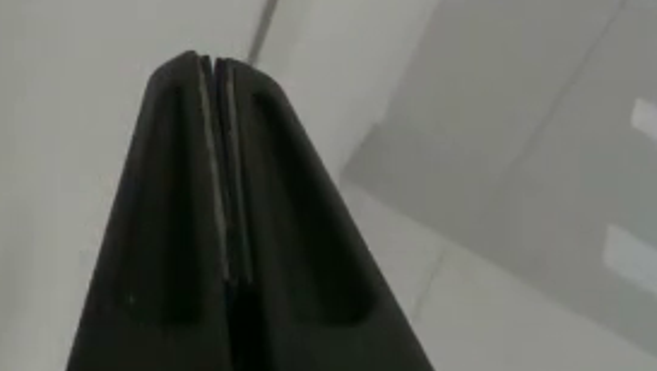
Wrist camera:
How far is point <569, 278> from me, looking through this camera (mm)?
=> about 1105 mm
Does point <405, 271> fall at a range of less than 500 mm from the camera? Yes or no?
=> no
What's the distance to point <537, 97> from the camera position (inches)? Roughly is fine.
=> about 39 in
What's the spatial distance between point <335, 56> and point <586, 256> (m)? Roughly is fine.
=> about 0.59 m
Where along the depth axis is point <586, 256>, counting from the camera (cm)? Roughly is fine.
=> about 108 cm
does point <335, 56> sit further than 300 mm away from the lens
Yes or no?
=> yes
